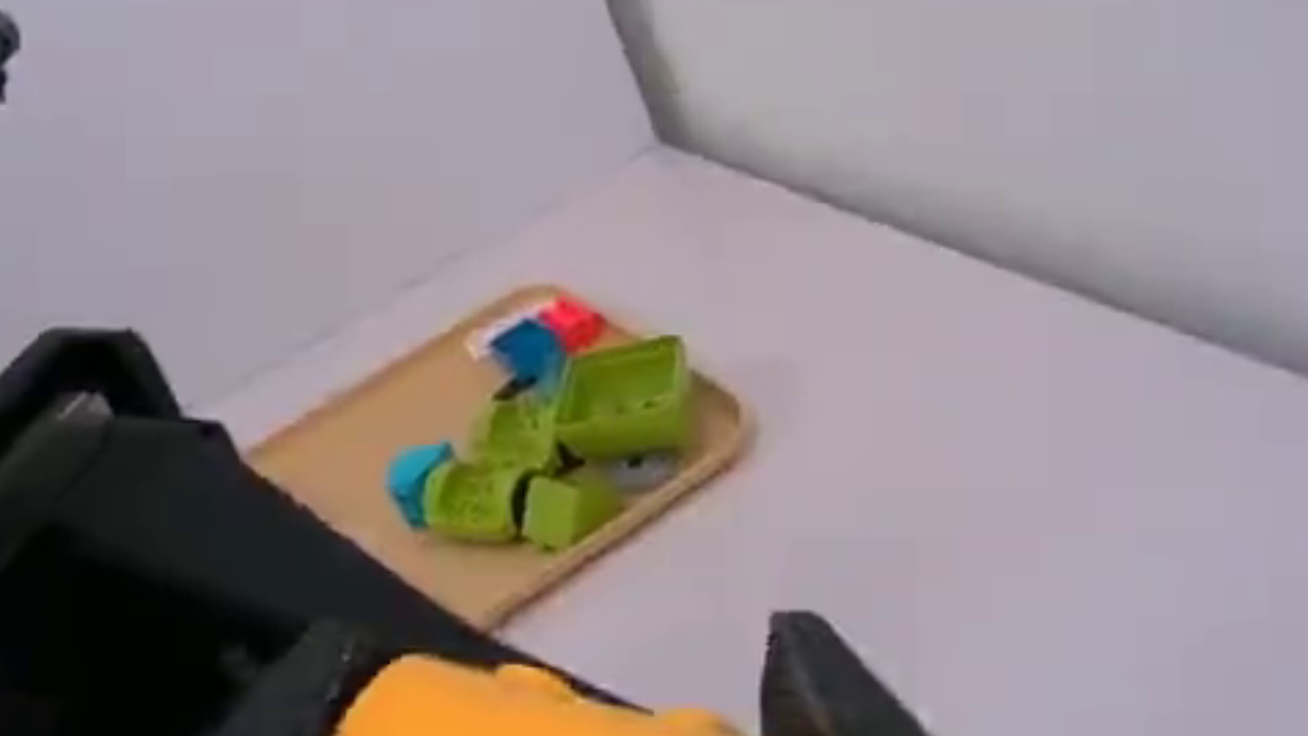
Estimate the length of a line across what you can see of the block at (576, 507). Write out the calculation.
True span ≈ 4.9 cm
Endpoints: (523, 517), (623, 500)
Apparent span = √((623 - 523)² + (517 - 500)²) = 101 px
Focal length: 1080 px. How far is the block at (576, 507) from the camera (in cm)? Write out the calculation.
Depth = focal length · true span / apparent span = 1080 · 4.9 / 101 = 52.4 cm
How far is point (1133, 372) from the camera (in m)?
0.49
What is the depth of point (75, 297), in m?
0.76
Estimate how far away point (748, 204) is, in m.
0.77
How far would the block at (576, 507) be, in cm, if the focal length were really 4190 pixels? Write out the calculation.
Depth = focal length · true span / apparent span = 4190 · 4.9 / 101 = 203.3 cm
